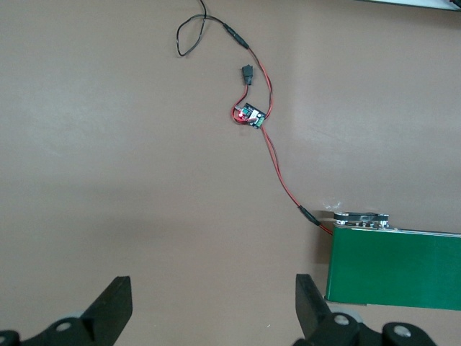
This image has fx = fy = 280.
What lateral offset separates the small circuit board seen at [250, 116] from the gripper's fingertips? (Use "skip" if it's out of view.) Right 45 millimeters
